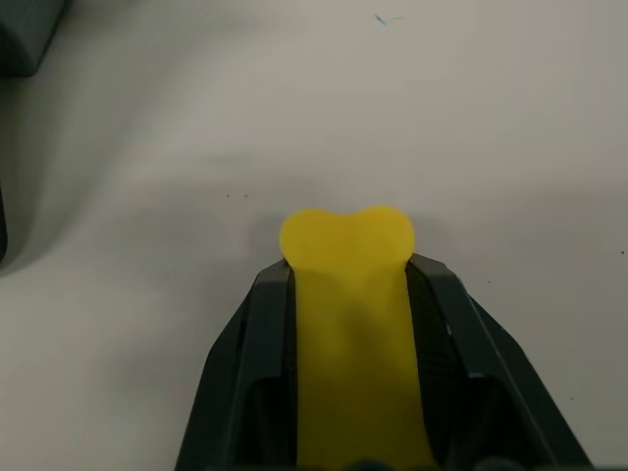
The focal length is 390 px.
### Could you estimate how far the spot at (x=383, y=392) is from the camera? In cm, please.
That's 8.0 cm.

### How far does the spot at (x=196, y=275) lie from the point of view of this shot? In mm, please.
Looks like 118 mm.

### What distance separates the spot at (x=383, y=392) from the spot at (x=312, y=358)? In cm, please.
Looks like 1.6 cm.

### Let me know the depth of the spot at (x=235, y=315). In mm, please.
That's 74 mm.

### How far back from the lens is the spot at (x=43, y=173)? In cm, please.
The spot at (x=43, y=173) sits about 13.0 cm away.

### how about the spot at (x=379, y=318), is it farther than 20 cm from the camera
no

